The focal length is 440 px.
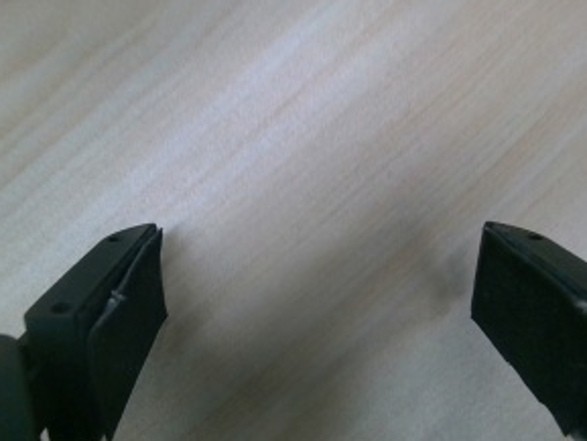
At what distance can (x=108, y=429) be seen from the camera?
0.215ft

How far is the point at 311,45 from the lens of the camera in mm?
114

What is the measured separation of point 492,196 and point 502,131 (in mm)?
17

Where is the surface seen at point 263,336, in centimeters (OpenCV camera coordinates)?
(-0.8, 2.8, 10.8)

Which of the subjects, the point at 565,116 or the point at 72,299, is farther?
the point at 565,116

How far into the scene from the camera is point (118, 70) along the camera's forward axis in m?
0.108

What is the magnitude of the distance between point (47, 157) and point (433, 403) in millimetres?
113

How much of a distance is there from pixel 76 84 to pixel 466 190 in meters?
0.102

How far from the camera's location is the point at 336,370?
0.359 feet

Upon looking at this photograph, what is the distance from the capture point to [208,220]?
0.355 feet

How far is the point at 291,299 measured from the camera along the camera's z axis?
10.9cm

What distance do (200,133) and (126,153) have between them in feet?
0.061

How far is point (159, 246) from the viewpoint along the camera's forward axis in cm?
10.4

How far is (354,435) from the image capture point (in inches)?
4.29

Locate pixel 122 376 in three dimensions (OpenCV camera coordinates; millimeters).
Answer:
(-28, 26, 72)

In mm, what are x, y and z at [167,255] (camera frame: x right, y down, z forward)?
(-31, 8, 107)

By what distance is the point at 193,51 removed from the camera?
111 mm

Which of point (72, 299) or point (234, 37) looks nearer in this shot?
point (72, 299)

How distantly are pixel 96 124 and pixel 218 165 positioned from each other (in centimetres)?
3.2

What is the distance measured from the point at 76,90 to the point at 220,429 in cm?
9.1

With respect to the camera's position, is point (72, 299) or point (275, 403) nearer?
point (72, 299)
